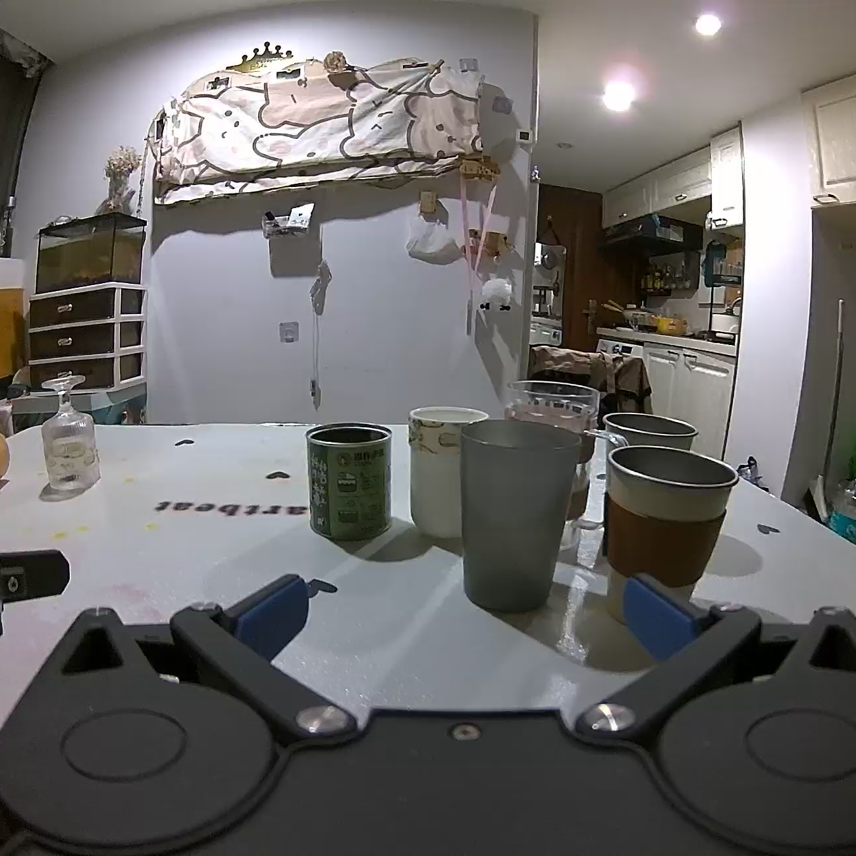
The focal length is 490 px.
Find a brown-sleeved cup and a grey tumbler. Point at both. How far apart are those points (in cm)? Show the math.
Brown-sleeved cup: at (668, 521), depth ≈ 25.4 cm
Grey tumbler: at (517, 514), depth ≈ 27.9 cm
Offset in the image plane ≈ 8.1 cm
Depth offset = 27.9 - 25.4 = 2.5 cm
Total distance = sqrt(offset in the image plane^2 + depth offset^2) = sqrt(8.1^2 + 2.5^2) = 8.5 cm
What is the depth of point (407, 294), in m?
1.267
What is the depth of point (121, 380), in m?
1.054
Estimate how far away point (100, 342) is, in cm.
97.1
